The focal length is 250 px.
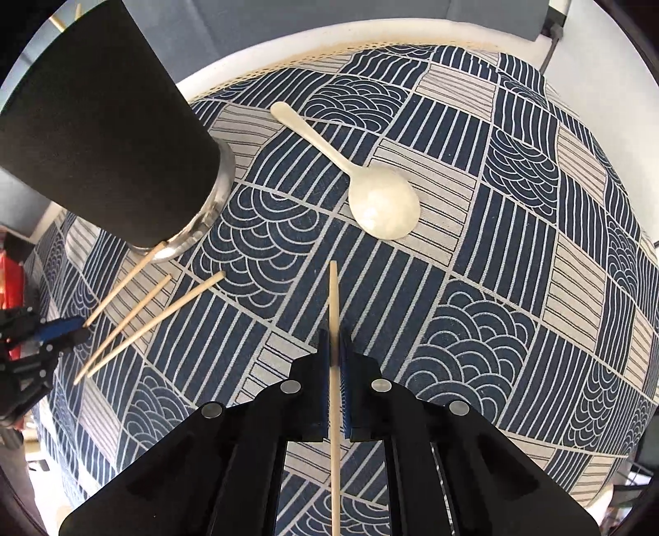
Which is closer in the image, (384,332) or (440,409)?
(440,409)

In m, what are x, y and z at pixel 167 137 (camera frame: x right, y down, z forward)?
(-0.088, -0.075, 0.103)

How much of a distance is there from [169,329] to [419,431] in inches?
6.38

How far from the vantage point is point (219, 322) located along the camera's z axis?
0.470 feet

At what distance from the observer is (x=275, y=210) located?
156 millimetres

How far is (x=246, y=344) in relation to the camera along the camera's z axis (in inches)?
5.44

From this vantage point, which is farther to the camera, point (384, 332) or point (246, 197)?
point (246, 197)

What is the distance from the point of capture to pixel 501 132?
0.505ft

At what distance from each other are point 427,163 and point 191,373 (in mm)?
211

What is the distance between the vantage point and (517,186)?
0.465 feet

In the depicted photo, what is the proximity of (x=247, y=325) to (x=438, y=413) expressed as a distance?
112mm

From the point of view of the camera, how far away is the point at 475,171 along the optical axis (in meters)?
0.148

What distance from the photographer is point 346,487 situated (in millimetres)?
111

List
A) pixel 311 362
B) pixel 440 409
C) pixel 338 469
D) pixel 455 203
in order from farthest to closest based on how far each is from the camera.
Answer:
pixel 455 203 → pixel 338 469 → pixel 311 362 → pixel 440 409

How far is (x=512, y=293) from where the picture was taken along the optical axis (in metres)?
0.126

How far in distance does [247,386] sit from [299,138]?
173 millimetres

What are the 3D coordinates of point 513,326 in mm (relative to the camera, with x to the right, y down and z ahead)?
(112, 31, 122)

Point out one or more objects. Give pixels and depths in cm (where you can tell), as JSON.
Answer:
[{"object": "black utensil holder", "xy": [111, 136]}, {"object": "chopstick", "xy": [333, 305], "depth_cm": 13.2}]
